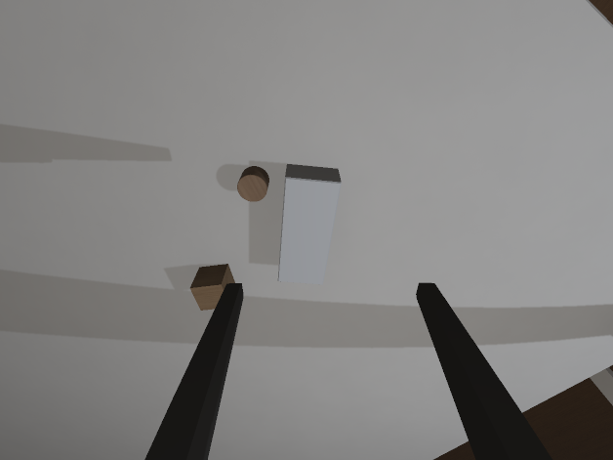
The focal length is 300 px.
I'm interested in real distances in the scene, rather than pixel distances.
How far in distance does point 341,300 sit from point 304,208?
0.159 metres

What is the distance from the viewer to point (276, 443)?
1.953 feet

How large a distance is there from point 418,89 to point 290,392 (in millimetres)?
467

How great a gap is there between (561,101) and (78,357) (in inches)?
25.59

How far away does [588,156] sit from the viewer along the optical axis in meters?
0.280

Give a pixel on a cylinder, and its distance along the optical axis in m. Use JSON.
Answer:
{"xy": [253, 184], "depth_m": 0.270}

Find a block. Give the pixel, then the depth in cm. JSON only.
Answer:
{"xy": [211, 284], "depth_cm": 32.1}

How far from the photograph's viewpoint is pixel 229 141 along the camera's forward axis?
0.888 feet

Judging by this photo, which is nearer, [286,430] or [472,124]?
[472,124]

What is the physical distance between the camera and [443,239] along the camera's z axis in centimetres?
33.0

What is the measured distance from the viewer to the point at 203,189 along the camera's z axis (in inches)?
11.68

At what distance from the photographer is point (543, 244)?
334mm

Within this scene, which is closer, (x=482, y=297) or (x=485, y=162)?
(x=485, y=162)

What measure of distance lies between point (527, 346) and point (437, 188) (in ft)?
1.004

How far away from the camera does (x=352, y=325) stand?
1.332ft

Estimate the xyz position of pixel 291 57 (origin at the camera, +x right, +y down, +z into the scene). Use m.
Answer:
(-0.012, -0.134, 0.235)

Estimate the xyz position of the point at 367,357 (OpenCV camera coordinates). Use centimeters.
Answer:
(8.9, 18.7, 44.5)

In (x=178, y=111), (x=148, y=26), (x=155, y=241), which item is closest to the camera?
(x=148, y=26)

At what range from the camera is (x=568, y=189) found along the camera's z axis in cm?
29.8
